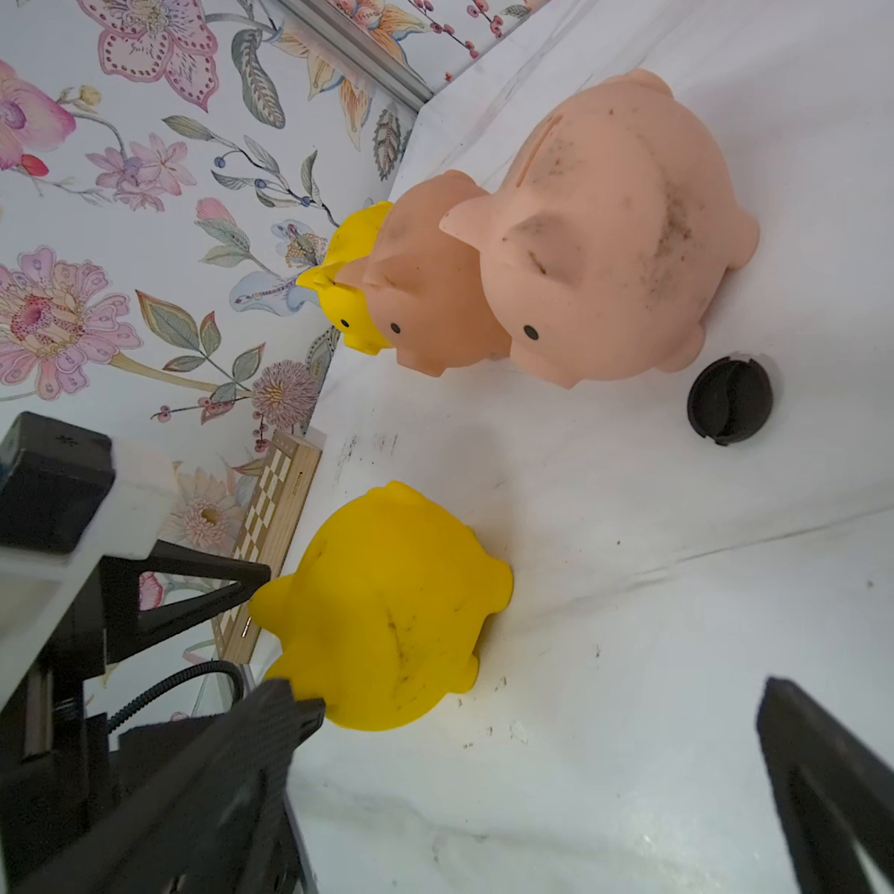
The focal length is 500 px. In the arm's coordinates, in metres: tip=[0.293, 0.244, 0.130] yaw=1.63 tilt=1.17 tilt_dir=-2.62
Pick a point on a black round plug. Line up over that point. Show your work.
Black round plug: at (728, 398)
Where the gripper would land: (787, 721)
Offset right in the image ≈ 0.008 m (measured parallel to the ground, though from here the point appears left of the landing spot)
Offset up in the image ≈ 0.111 m
Image right, in the arm's axes = (cos(yaw), sin(yaw)) = (cos(1.63), sin(1.63)) = (-0.059, 0.998)
Image up, in the arm's axes = (-sin(yaw), cos(yaw)) = (-0.998, -0.059)
Move = offset right × image right + offset up × image up = 0.008 × (-0.059, 0.998) + 0.111 × (-0.998, -0.059) = (-0.111, 0.001) m
Goal = tip + move = (0.293, 0.244) + (-0.111, 0.001) = (0.182, 0.245) m
Length of the move = √((-0.111)² + 0.001²) = 0.111 m
Lined up before moving (within 0.02 m)? 0.111 ≥ 0.02, so no
